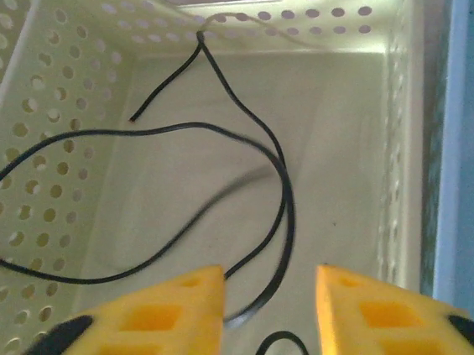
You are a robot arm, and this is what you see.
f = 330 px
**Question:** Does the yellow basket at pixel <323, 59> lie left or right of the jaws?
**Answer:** right

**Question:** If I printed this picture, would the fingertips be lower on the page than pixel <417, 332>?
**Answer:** no

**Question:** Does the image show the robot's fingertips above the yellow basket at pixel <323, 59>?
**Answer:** no

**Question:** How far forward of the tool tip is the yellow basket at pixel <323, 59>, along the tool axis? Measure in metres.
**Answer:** 0.159 m

